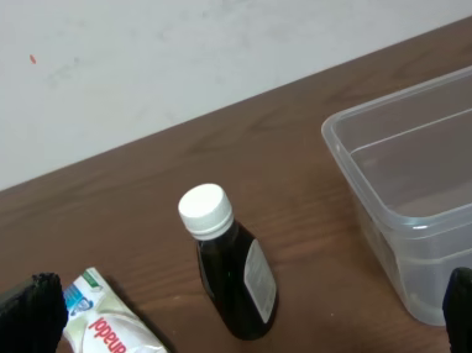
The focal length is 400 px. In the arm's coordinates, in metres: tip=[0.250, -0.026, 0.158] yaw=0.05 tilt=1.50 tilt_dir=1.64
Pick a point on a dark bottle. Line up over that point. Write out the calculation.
Dark bottle: pixel (237, 278)
Where the gripper would land: below the image
Gap right in the image ≈ -0.037 m
Gap up in the image ≈ 0.111 m
Image right, in the arm's axes = (cos(yaw), sin(yaw)) = (cos(0.05), sin(0.05)) = (0.999, 0.050)
Image up, in the arm's axes = (-sin(yaw), cos(yaw)) = (-0.050, 0.999)
Move = gap right × image right + gap up × image up = -0.037 × (0.999, 0.050) + 0.111 × (-0.050, 0.999) = (-0.043, 0.109) m
Target = tip + move = (0.250, -0.026) + (-0.043, 0.109) = (0.207, 0.083) m
Length of the move = √((-0.043)² + 0.109²) = 0.117 m
Lined up already (within 0.02 m)? 0.117 ≥ 0.02, so no
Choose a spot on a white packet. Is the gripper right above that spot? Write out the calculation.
White packet: pixel (114, 343)
Where the gripper would land: below the image
Gap right in the image ≈ -0.135 m
Gap up in the image ≈ 0.103 m
Image right, in the arm's axes = (cos(yaw), sin(yaw)) = (cos(0.05), sin(0.05)) = (0.999, 0.050)
Image up, in the arm's axes = (-sin(yaw), cos(yaw)) = (-0.050, 0.999)
Move = gap right × image right + gap up × image up = -0.135 × (0.999, 0.050) + 0.103 × (-0.050, 0.999) = (-0.140, 0.096) m
Target = tip + move = (0.250, -0.026) + (-0.140, 0.096) = (0.110, 0.070) m
Length of the move = √((-0.140)² + 0.096²) = 0.170 m
Lined up (within 0.02 m)? 0.170 ≥ 0.02, so no
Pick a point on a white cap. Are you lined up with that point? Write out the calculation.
White cap: pixel (205, 205)
Where the gripper would land: below the image
Gap right in the image ≈ -0.041 m
Gap up in the image ≈ 0.122 m
Image right, in the arm's axes = (cos(yaw), sin(yaw)) = (cos(0.05), sin(0.05)) = (0.999, 0.050)
Image up, in the arm's axes = (-sin(yaw), cos(yaw)) = (-0.050, 0.999)
Move = gap right × image right + gap up × image up = -0.041 × (0.999, 0.050) + 0.122 × (-0.050, 0.999) = (-0.047, 0.120) m
Target = tip + move = (0.250, -0.026) + (-0.047, 0.120) = (0.203, 0.094) m
Length of the move = √((-0.047)² + 0.120²) = 0.129 m
Lined up (within 0.02 m)? 0.129 ≥ 0.02, so no
